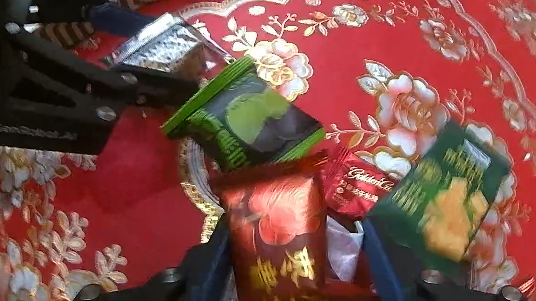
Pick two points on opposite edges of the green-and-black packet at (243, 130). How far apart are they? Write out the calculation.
Physical size ≈ 4.3 cm
Opposite edges: (215, 161), (278, 93)
Apparent size = √((278 - 215)² + (161 - 93)²) = 93 px
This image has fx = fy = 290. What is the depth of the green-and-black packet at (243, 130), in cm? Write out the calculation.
Depth = focal length × physical size / apparent size = 290 × 4.3 / 93 = 13.4 cm
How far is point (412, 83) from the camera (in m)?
0.18
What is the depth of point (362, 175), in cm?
14.3
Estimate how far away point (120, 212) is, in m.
0.13
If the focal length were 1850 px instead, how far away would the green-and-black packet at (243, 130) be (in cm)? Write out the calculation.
Depth = focal length × physical size / apparent size = 1850 × 4.3 / 93 = 85.5 cm
